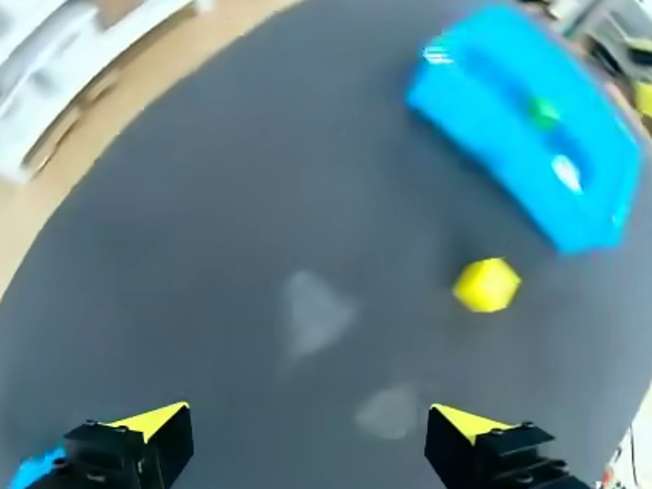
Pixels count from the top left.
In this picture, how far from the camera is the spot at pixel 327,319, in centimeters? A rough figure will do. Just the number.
24
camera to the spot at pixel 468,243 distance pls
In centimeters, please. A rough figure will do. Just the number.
26
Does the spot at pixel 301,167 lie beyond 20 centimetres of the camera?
Yes.
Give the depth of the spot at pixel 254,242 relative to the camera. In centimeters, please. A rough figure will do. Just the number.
25
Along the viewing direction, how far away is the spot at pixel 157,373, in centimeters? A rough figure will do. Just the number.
22
